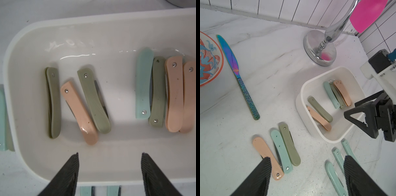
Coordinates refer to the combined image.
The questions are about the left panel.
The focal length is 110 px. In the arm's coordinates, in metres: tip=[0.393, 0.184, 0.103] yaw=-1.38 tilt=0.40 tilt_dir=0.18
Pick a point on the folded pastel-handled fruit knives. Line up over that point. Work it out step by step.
Folded pastel-handled fruit knives: at (78, 112)
Where the gripper would land: (110, 129)
Offset right in the image ≈ -0.048 m
Offset up in the image ≈ 0.026 m
Image right, in the arm's axes = (cos(yaw), sin(yaw)) = (cos(-1.38), sin(-1.38)) = (0.190, -0.982)
Image up, in the arm's axes = (-sin(yaw), cos(yaw)) = (0.982, 0.190)
Move = offset right × image right + offset up × image up = -0.048 × (0.190, -0.982) + 0.026 × (0.982, 0.190) = (0.016, 0.052) m
Goal = tip + move = (0.393, 0.184) + (0.016, 0.052) = (0.409, 0.236) m
Distance to move = √(0.016² + 0.052²) = 0.054 m
Lined up already (within 0.02 m)? 0.054 ≥ 0.02, so no
